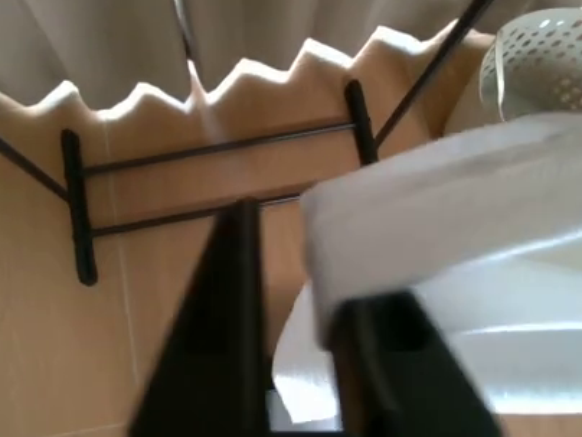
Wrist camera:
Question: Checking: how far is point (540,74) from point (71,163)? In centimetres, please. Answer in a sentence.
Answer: Point (540,74) and point (71,163) sit about 119.9 centimeters from each other.

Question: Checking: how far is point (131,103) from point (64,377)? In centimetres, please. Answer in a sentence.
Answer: Point (131,103) and point (64,377) sit about 71.9 centimeters from each other.

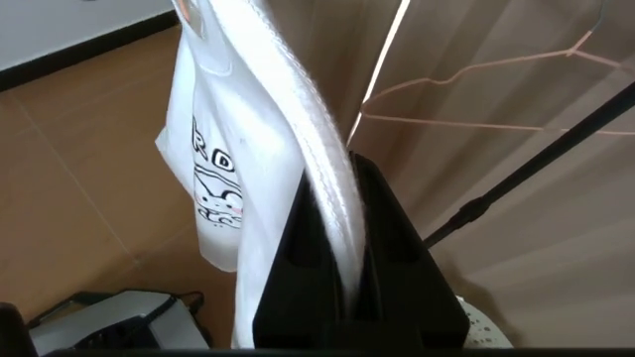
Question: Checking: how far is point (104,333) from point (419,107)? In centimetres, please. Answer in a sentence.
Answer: Point (104,333) and point (419,107) sit about 108.1 centimeters from each other.

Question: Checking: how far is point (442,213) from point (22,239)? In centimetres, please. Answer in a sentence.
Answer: Point (442,213) and point (22,239) sit about 149.7 centimeters from each other.

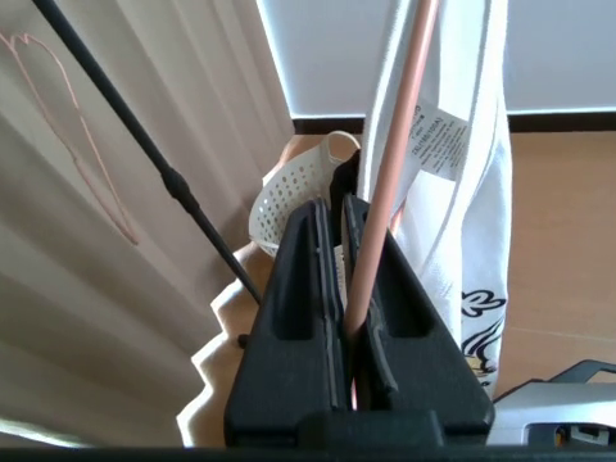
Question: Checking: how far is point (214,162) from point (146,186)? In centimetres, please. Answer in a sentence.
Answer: Point (214,162) and point (146,186) sit about 31.3 centimeters from each other.

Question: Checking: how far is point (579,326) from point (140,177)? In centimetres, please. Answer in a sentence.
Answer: Point (579,326) and point (140,177) sit about 124.6 centimeters from each other.

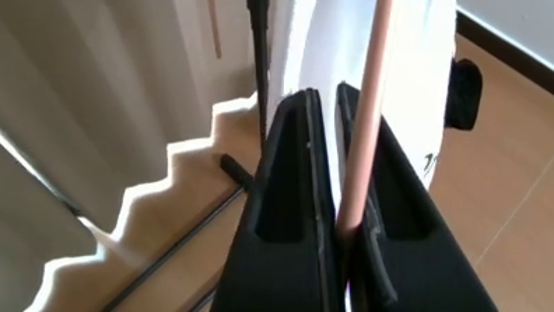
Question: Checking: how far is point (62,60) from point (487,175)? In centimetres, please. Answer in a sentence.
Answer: Point (62,60) and point (487,175) sit about 122.8 centimeters from each other.

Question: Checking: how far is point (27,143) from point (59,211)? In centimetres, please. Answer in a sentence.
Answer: Point (27,143) and point (59,211) sit about 26.3 centimeters from each other.

